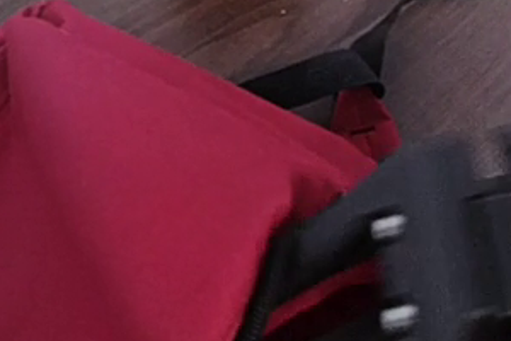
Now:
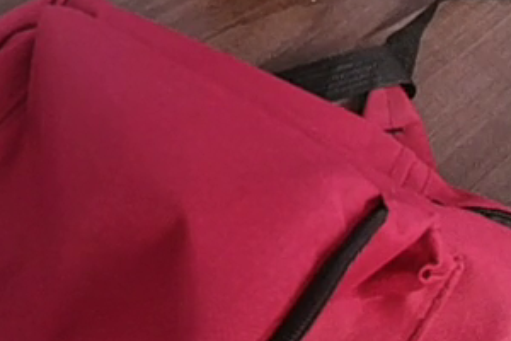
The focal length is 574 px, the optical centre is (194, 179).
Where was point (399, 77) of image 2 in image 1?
[367, 78]
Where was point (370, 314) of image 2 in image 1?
hidden
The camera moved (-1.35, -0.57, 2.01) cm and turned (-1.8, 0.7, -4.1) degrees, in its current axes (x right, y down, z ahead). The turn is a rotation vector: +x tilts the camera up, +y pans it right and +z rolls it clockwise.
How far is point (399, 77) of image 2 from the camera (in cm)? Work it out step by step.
In image 1: (367, 78)
Lens distortion: too large to triangulate
Depth ≈ 33.7 cm
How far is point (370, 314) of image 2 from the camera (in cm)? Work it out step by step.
In image 1: hidden, so can't triangulate
Depth ≈ 18.8 cm
